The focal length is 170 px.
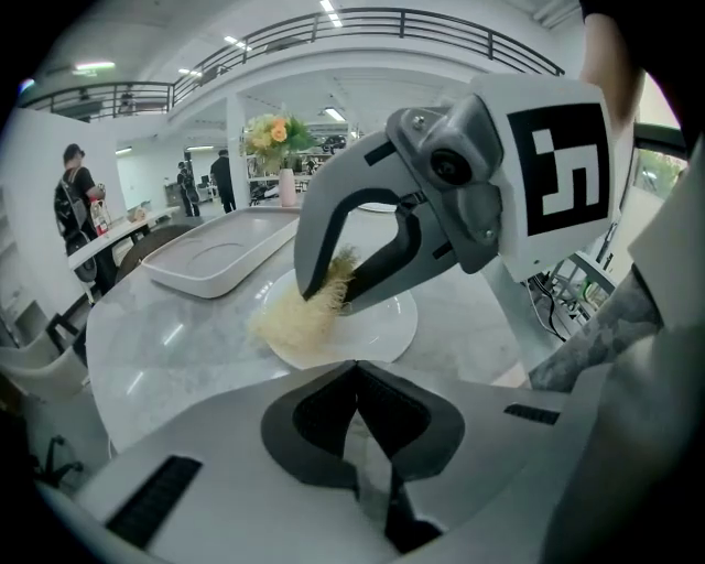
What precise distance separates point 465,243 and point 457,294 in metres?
0.12

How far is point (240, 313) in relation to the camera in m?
0.15

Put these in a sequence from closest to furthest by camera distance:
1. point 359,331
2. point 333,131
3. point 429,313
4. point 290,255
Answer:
point 359,331 < point 429,313 < point 290,255 < point 333,131

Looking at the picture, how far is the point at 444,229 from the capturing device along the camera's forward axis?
103 millimetres

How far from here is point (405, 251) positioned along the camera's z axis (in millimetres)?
115

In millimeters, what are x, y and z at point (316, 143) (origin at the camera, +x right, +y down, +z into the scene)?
(-121, -454, 452)

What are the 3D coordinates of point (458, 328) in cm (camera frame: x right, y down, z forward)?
(11.1, 5.0, 15.5)

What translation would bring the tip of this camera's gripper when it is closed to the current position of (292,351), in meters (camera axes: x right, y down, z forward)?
(-0.055, 0.001, 0.008)

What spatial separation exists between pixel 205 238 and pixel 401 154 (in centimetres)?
38.0

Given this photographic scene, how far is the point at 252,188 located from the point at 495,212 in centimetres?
376.8

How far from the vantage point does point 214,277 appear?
0.15 metres

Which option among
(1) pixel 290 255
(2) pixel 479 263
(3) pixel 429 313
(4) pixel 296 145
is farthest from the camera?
(4) pixel 296 145

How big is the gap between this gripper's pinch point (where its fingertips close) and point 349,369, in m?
0.04

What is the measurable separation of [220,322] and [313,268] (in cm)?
11.9

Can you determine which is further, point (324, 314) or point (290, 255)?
point (290, 255)

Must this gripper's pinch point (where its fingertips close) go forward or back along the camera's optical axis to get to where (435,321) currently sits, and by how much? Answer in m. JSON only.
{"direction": "forward", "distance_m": 0.053}

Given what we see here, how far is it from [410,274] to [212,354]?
0.586 ft

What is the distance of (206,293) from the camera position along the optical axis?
15.2 centimetres

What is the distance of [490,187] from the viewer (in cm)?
7.7

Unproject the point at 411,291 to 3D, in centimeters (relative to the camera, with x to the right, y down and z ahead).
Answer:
(7.2, 1.3, 19.9)

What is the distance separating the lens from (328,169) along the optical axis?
0.09m

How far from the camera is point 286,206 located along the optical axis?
0.52 meters

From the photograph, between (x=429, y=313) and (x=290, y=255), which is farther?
(x=290, y=255)

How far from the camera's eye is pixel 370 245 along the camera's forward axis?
0.984ft

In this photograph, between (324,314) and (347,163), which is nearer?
(347,163)

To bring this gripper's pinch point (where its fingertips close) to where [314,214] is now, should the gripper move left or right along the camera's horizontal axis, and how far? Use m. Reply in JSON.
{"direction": "left", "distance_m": 0.033}

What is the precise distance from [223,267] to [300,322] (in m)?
0.17
